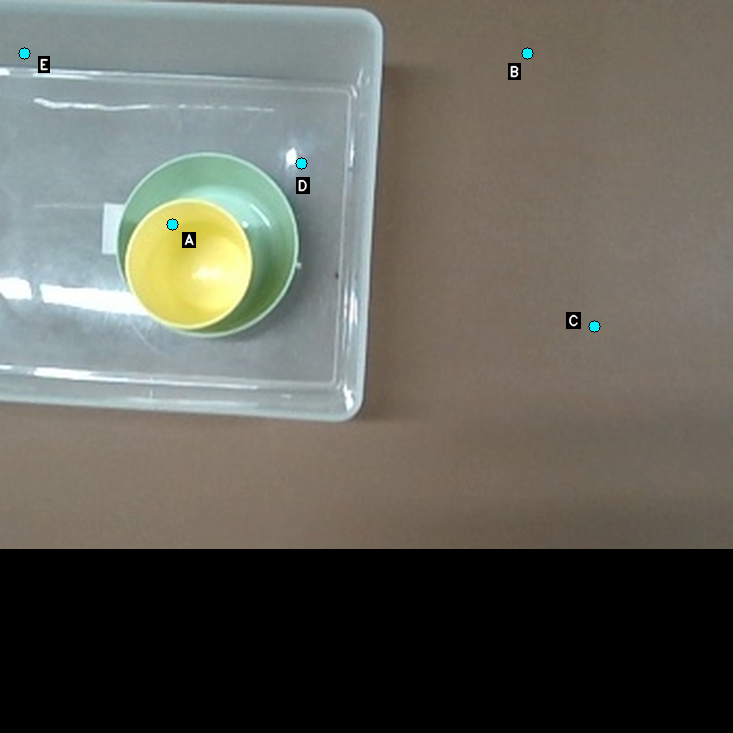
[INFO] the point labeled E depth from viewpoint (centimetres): 55.1
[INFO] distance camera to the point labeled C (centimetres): 57.9
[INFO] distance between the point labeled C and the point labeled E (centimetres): 43.3
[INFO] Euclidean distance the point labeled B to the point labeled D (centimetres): 17.6
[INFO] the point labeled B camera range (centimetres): 59.4
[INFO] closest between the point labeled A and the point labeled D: point labeled A
